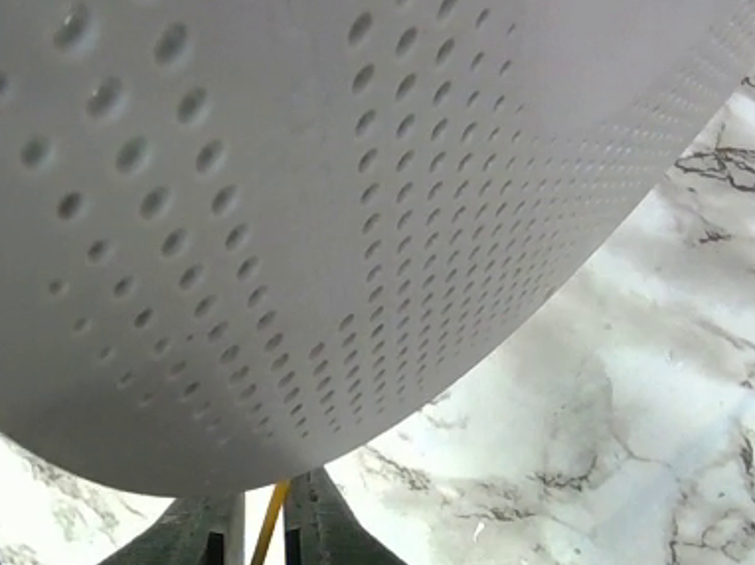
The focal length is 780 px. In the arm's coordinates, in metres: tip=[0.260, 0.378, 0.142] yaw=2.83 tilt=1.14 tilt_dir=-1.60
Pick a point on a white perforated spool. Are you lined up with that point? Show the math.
White perforated spool: pixel (200, 180)
Spot straight below the gripper: (473, 502)
Error right in the picture ≈ 0.052 m, after correcting for the viewing angle (in raw pixels, the point is left of the landing spot)
Error up in the picture ≈ 0.014 m
Picture right, in the arm's axes = (cos(yaw), sin(yaw)) = (cos(2.83), sin(2.83)) = (-0.952, 0.307)
Picture up, in the arm's axes = (-sin(yaw), cos(yaw)) = (-0.307, -0.952)
Move = error right · picture right + error up · picture up = 0.052 · (-0.952, 0.307) + 0.014 · (-0.307, -0.952) = (-0.054, 0.003) m
Goal = tip + move = (0.260, 0.378) + (-0.054, 0.003) = (0.206, 0.381) m
Length of the move = √((-0.054)² + 0.003²) = 0.054 m
Lined up (within 0.02 m)? 0.054 ≥ 0.02, so no
